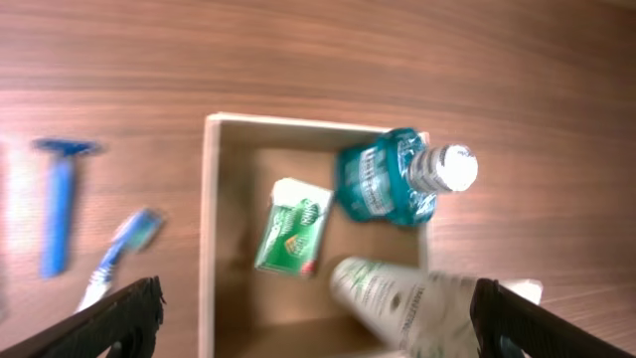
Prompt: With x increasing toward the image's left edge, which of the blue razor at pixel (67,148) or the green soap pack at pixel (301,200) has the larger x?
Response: the blue razor

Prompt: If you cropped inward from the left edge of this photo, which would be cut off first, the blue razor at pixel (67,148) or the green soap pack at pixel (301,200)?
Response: the blue razor

